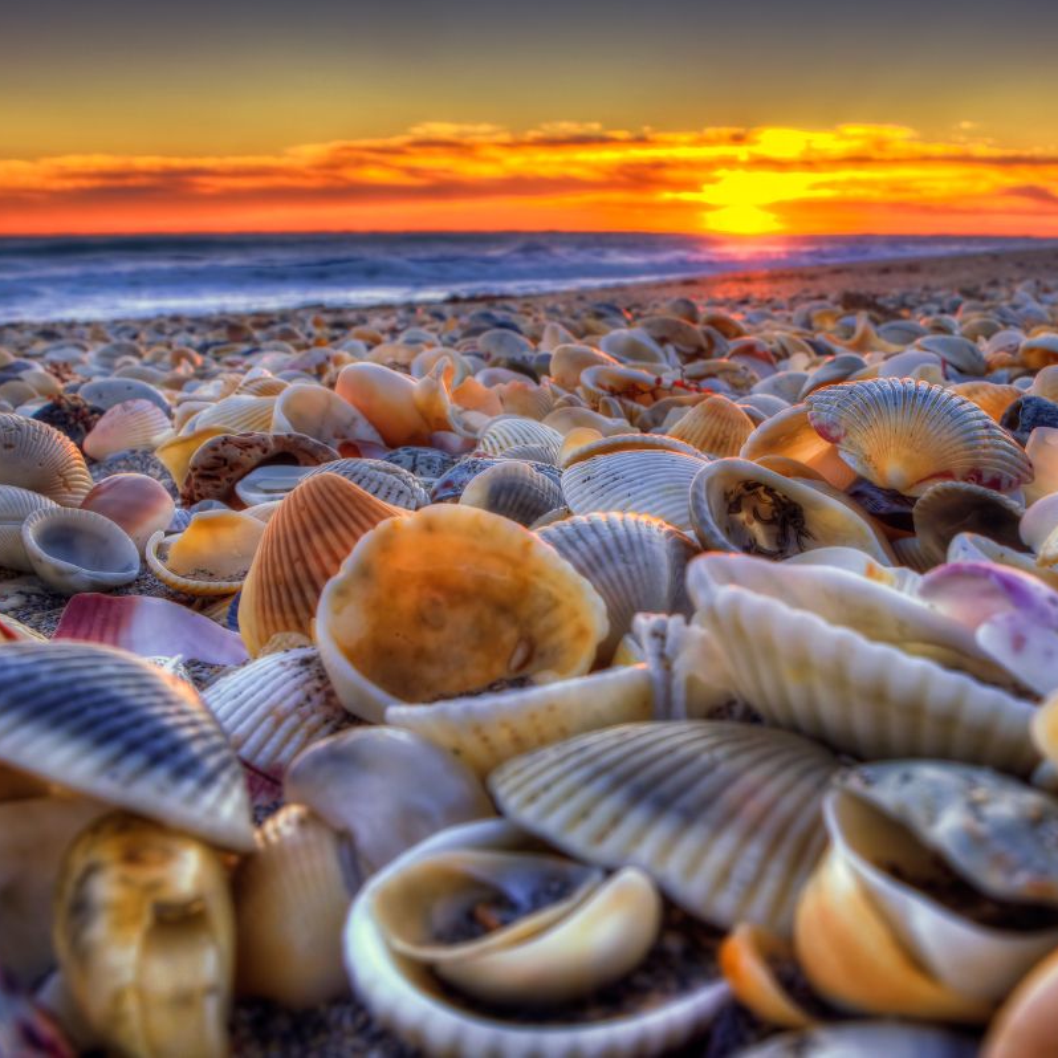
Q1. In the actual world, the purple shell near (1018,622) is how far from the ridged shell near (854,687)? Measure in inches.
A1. 1.1 in.

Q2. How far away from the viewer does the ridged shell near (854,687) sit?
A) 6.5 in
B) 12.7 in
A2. A) 6.5 in

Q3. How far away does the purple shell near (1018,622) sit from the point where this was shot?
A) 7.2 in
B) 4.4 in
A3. A) 7.2 in

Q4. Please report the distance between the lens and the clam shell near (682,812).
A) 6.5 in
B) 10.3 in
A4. A) 6.5 in

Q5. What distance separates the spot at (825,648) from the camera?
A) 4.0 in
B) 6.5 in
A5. B) 6.5 in

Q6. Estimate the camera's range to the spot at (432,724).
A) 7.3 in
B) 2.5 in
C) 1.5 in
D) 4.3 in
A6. A) 7.3 in

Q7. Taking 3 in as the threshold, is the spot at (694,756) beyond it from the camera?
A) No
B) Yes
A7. B) Yes

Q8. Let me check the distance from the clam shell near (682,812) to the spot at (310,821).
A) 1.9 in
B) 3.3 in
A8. A) 1.9 in

